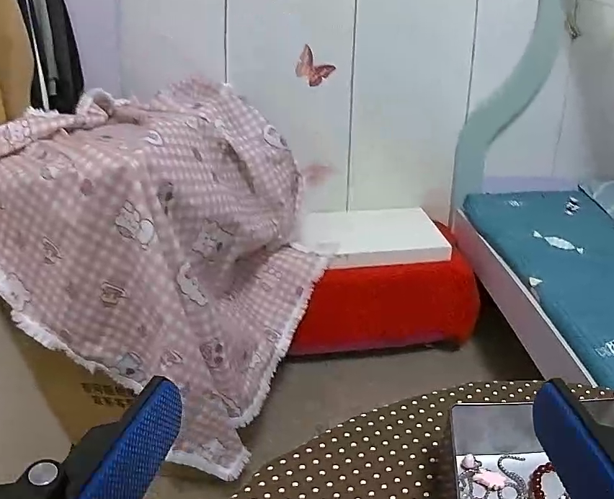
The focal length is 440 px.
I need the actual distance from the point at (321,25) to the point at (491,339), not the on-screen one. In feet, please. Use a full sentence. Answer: Taking depth into account, the point at (321,25) and the point at (491,339) are 4.0 feet apart.
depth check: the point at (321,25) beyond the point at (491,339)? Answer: No.
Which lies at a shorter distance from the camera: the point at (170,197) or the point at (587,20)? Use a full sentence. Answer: In the depth comparison of the point at (170,197) and the point at (587,20), the closer one is the point at (170,197).
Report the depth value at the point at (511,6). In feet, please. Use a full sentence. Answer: The point at (511,6) sits 4.0 feet from the camera.
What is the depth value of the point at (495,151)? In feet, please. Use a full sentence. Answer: In this image, the depth of the point at (495,151) is roughly 4.7 feet.
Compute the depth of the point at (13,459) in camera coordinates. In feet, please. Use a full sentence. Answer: The camera sees the point at (13,459) at a depth of 2.5 feet.
